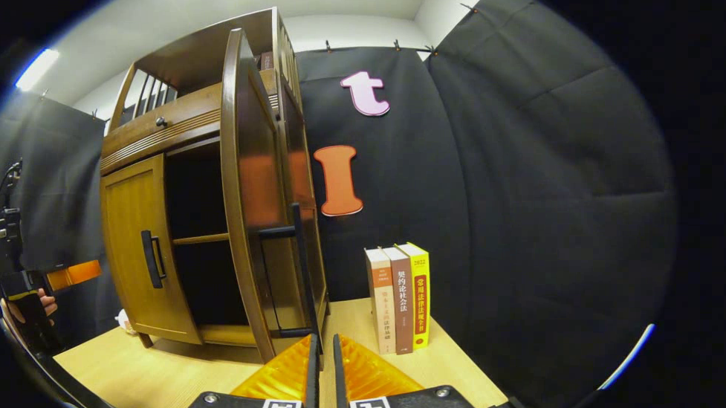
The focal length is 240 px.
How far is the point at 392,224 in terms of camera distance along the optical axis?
98.1 centimetres

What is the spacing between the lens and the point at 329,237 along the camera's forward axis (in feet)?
3.105

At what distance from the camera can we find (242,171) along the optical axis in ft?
0.454

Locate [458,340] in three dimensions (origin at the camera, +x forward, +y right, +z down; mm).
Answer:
(949, 518, 749)

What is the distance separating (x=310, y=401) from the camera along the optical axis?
5.6cm

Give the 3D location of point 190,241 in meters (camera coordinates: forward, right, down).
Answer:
(0.389, -0.350, 0.083)

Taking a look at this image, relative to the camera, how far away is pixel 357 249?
0.956 meters

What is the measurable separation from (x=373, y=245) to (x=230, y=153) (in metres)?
0.876

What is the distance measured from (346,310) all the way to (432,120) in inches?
39.03

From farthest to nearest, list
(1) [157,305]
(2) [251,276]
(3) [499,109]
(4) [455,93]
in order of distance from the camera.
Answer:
(4) [455,93], (3) [499,109], (1) [157,305], (2) [251,276]

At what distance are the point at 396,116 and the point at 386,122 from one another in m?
0.062

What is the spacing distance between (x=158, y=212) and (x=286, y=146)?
1.097 ft

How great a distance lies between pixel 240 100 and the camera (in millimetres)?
144

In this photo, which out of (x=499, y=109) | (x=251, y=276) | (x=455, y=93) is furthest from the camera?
(x=455, y=93)

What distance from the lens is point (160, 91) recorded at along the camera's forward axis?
63.7cm

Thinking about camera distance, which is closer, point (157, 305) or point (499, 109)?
point (157, 305)

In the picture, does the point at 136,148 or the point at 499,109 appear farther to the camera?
the point at 499,109

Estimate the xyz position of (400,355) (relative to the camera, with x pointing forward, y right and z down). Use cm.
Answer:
(46.0, 11.0, 40.4)

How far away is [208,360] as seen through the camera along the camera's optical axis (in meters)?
0.397

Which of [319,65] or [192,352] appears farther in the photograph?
[319,65]

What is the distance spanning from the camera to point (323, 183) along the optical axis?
956 mm

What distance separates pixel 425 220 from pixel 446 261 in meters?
0.226

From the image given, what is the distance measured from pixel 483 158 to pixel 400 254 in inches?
27.77
